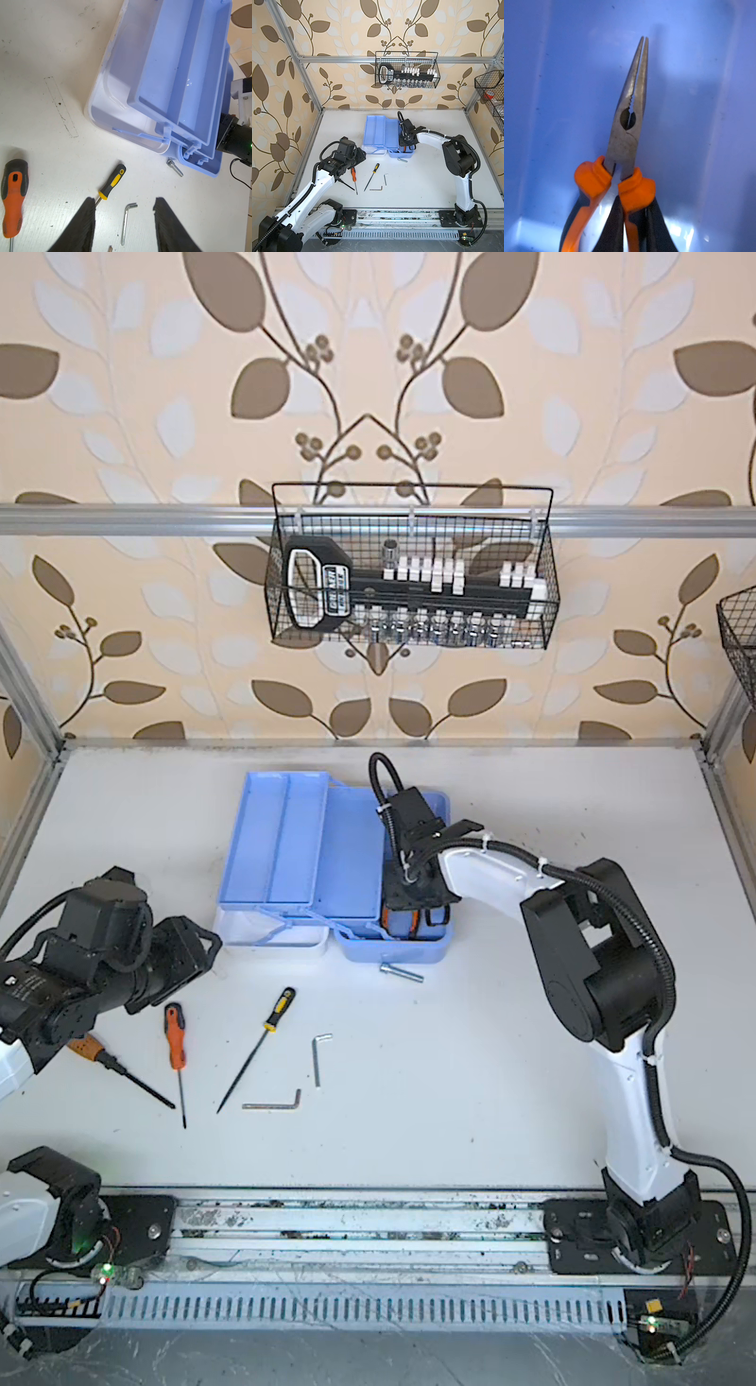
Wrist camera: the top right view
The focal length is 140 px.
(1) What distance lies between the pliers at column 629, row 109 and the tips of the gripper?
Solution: It's 59 mm.
